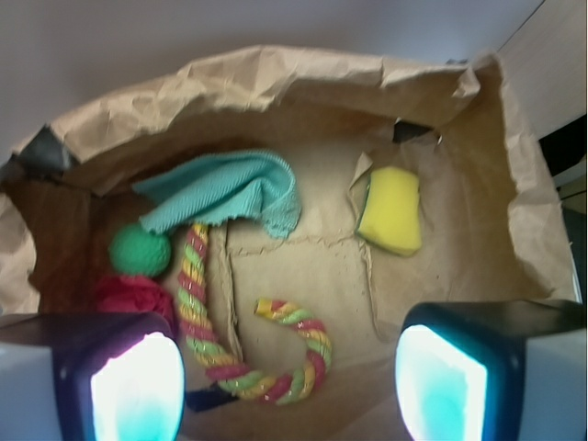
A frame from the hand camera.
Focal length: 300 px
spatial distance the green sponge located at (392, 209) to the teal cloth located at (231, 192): 12 centimeters.
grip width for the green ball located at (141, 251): 4 centimeters.
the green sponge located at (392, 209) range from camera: 21 centimeters.
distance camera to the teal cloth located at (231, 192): 22 centimeters.
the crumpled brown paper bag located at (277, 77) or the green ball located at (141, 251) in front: The crumpled brown paper bag.
